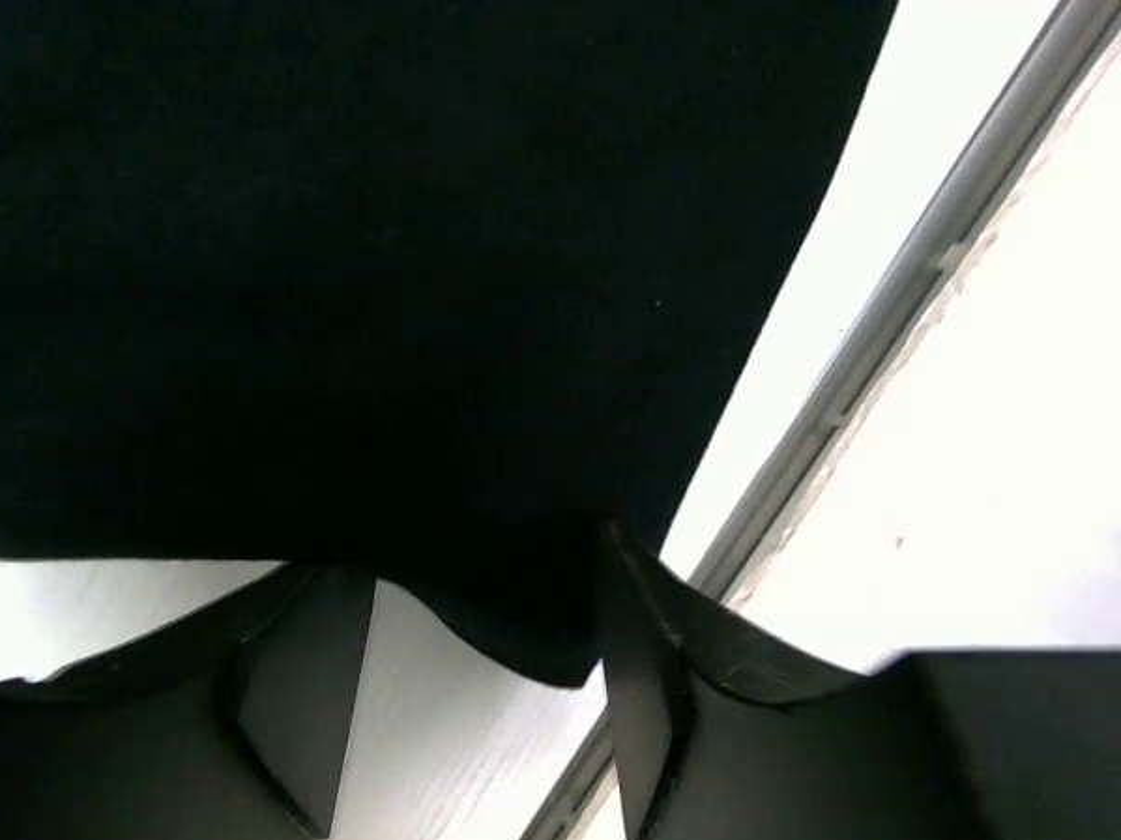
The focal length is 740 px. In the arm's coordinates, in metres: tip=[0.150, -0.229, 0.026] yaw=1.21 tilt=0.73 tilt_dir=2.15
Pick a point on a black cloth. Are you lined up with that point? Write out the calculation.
Black cloth: pixel (395, 289)
Going straight down, the gripper lands at: (462, 521)
Error right in the image: about -0.012 m
Error up in the image: about 0.049 m
Image right, in the arm's axes = (cos(yaw), sin(yaw)) = (cos(1.21), sin(1.21)) = (0.353, 0.936)
Image up, in the arm's axes = (-sin(yaw), cos(yaw)) = (-0.936, 0.353)
Move = error right * image right + error up * image up = -0.012 * (0.353, 0.936) + 0.049 * (-0.936, 0.353) = (-0.050, 0.006) m
Goal = tip + move = (0.150, -0.229) + (-0.050, 0.006) = (0.100, -0.223) m
Distance to move = sqrt((-0.050)^2 + 0.006^2) = 0.050 m
Lined up (within 0.02 m)? 0.050 >= 0.02, so no
